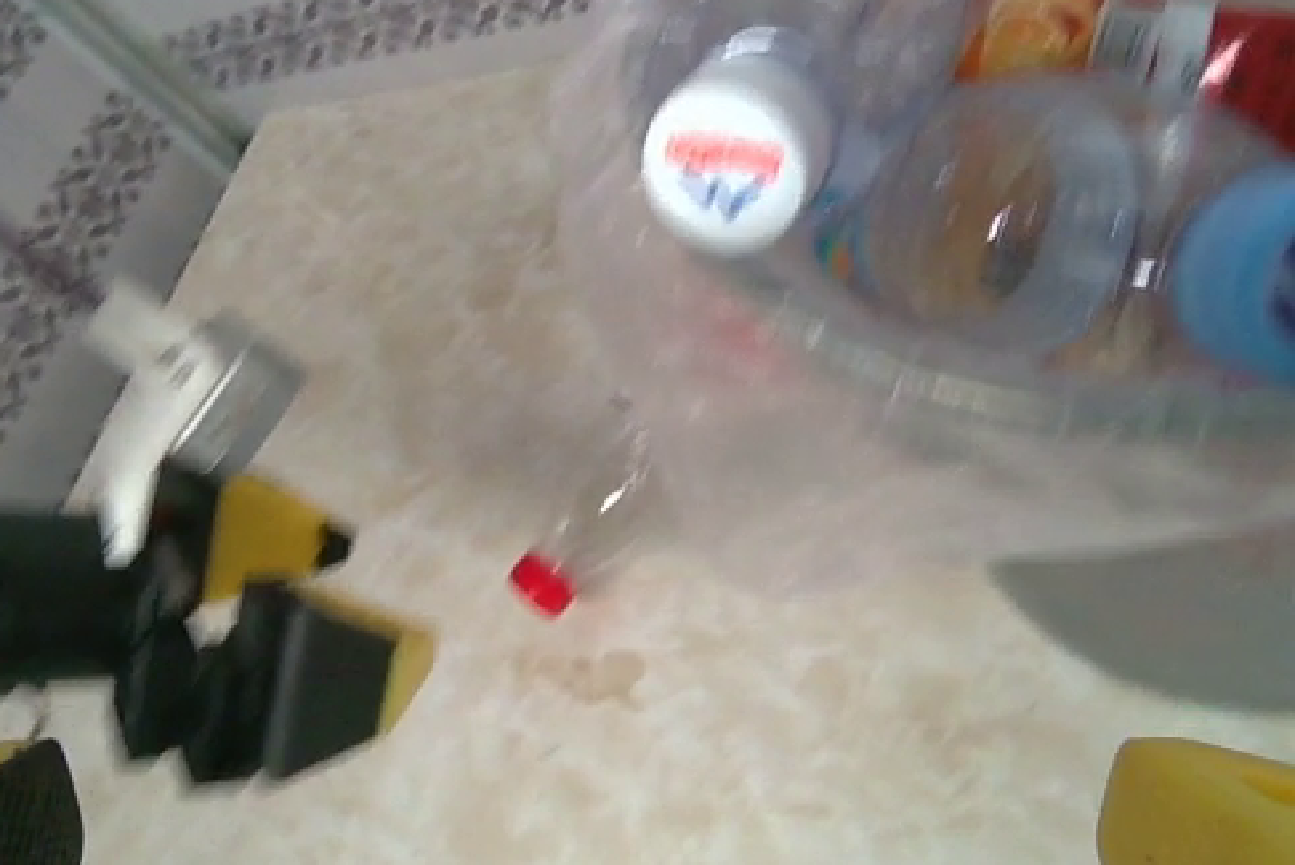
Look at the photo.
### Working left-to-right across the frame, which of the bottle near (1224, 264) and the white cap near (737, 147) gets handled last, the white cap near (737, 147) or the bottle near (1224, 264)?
The bottle

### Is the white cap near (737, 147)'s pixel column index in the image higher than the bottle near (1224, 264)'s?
No

